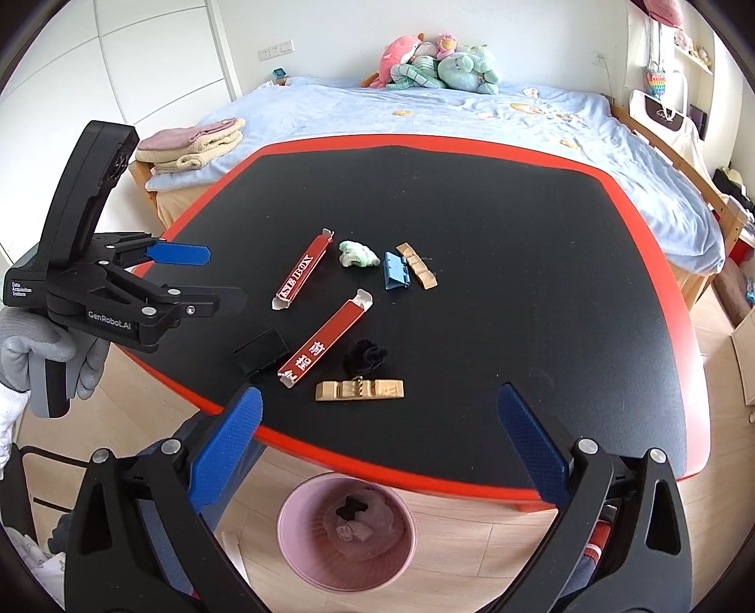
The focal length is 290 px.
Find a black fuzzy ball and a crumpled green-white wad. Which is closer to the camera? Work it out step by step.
Black fuzzy ball: pixel (366, 359), depth ≈ 18.2 cm
Crumpled green-white wad: pixel (356, 254), depth ≈ 25.3 cm
Comparison: 18.2 < 25.3
Answer: black fuzzy ball
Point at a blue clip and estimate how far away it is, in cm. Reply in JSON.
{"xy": [396, 269], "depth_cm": 24.6}
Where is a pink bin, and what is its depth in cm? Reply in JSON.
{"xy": [347, 532], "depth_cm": 44.5}
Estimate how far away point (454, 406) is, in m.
0.18
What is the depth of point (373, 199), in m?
0.34
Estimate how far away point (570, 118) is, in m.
0.79
